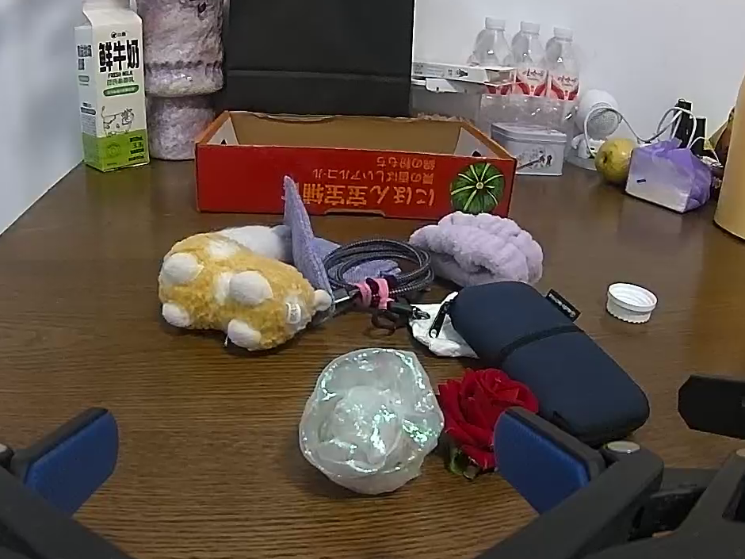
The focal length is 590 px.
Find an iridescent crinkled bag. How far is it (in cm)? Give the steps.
Pixel: (370, 425)
Endpoints: (313, 389), (434, 447)
Size in the image = √((434 − 313)² + (447 − 389)²) = 134 px
True size ≈ 5.6 cm
Depth = focal length × true size ÷ size in the image = 590 × 5.6 ÷ 134 = 24.7 cm
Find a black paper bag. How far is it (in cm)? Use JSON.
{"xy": [322, 24], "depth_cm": 75.1}
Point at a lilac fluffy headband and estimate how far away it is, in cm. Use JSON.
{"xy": [477, 248], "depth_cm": 41.5}
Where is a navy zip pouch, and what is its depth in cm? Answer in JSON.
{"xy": [548, 365], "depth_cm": 29.8}
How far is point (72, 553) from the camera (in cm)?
6.4
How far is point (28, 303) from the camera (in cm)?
40.7
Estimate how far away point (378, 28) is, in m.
0.751
